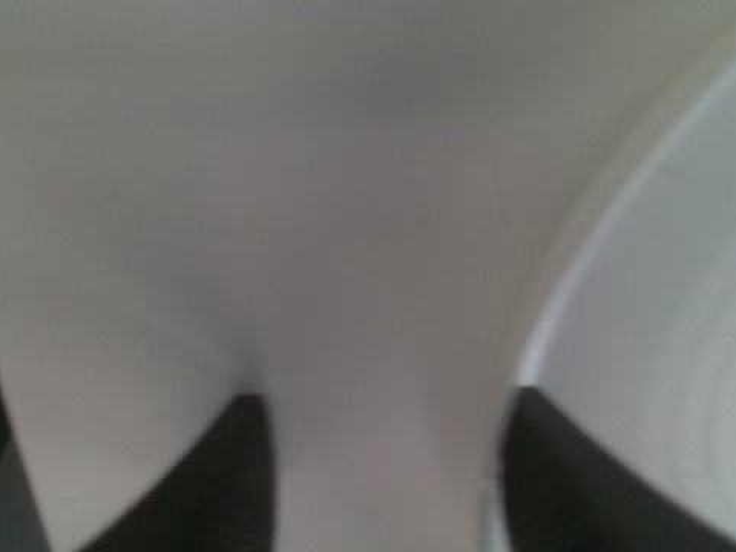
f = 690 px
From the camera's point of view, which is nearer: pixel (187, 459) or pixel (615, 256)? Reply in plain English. Depth-wise, of pixel (187, 459) and pixel (615, 256), the nearer is pixel (187, 459).
